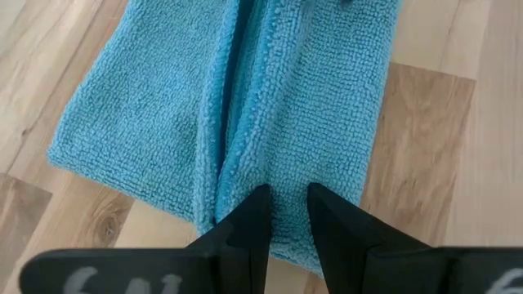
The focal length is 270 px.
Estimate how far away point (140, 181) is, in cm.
11.3
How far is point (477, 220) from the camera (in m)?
0.104
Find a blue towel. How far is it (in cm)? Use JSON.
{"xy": [224, 104], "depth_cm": 11.4}
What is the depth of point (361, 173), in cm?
10.5
